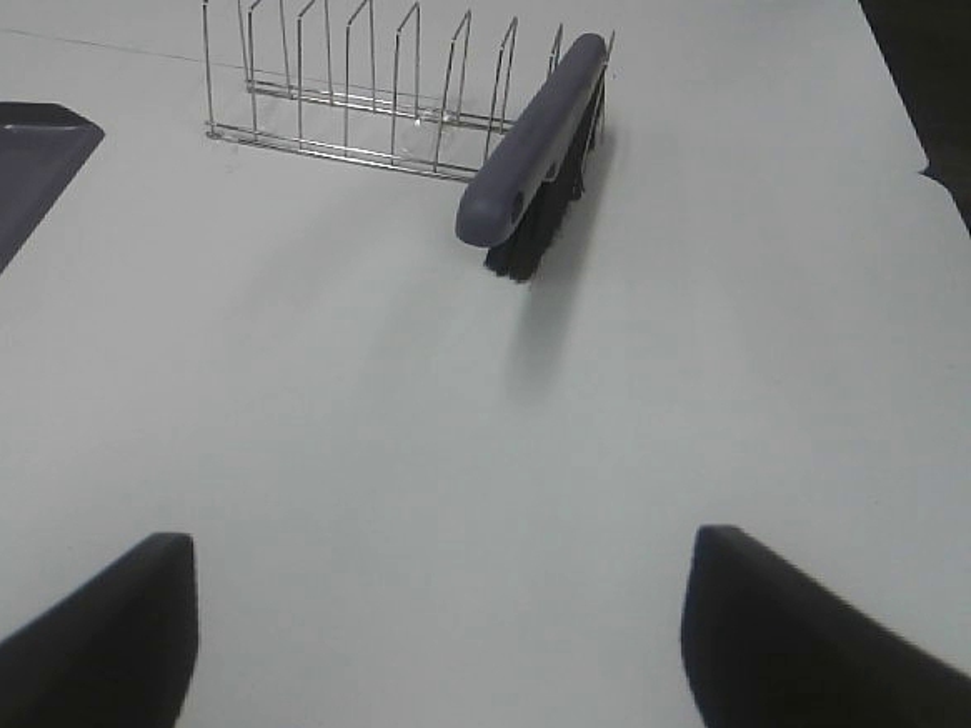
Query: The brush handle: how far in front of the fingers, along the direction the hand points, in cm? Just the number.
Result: 35.0
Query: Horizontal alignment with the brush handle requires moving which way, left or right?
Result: right
